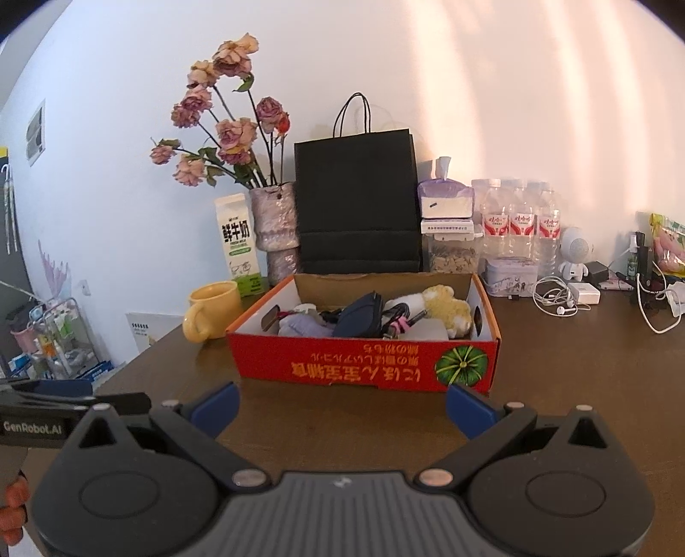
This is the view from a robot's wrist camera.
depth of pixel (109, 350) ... 1410 millimeters.
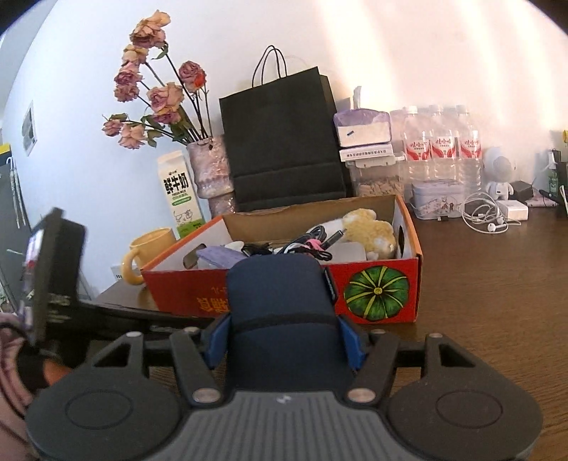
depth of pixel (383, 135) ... 427 millimeters.
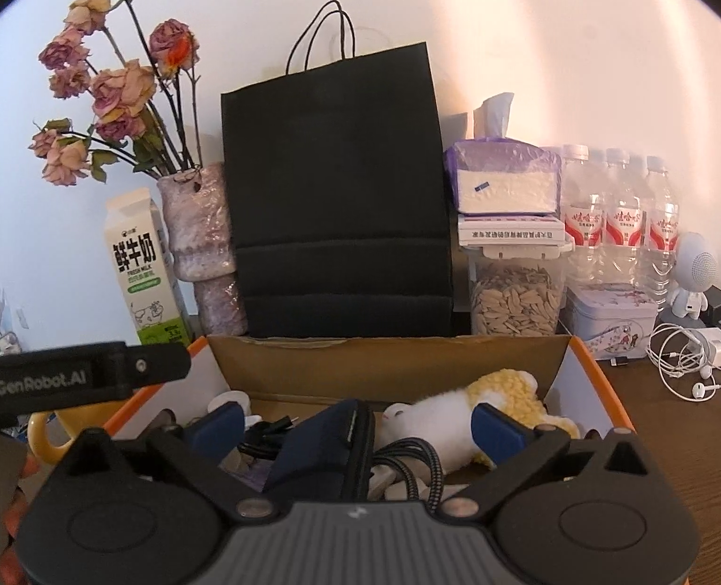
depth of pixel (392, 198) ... 340 millimeters.
